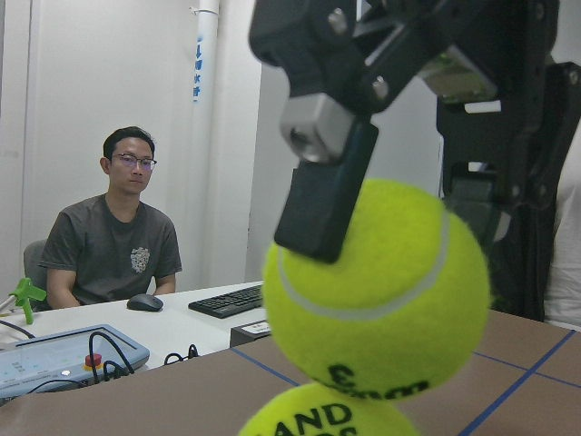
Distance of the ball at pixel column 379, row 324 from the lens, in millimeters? 105
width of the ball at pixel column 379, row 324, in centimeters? 6.4
